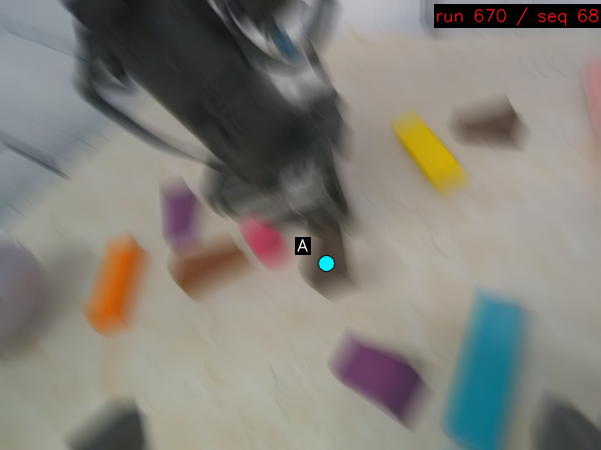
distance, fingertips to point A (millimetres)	211
